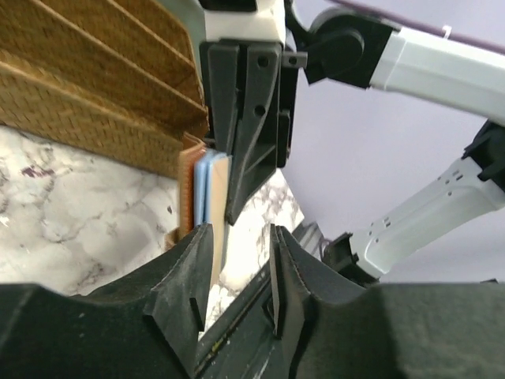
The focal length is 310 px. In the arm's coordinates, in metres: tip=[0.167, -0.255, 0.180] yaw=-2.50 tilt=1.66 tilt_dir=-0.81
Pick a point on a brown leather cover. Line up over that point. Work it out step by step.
Brown leather cover: pixel (186, 217)
Where the gripper would land: (51, 327)
Gap right in the image ≈ -0.012 m, ignoring height (the point only appears right of the landing spot because of the viewpoint)
Gap up in the image ≈ 0.018 m
Image right, in the arm's axes = (cos(yaw), sin(yaw)) = (cos(-2.50), sin(-2.50)) = (-0.801, -0.598)
Image up, in the arm's axes = (-sin(yaw), cos(yaw)) = (0.598, -0.801)
Move = gap right × image right + gap up × image up = -0.012 × (-0.801, -0.598) + 0.018 × (0.598, -0.801) = (0.020, -0.007) m
New position = tip + move = (0.167, -0.255) + (0.020, -0.007) = (0.187, -0.262) m
Distance to move = √(0.020² + (-0.007)²) = 0.021 m
Lined up before moving (within 0.02 m)? 0.021 ≥ 0.02, so no
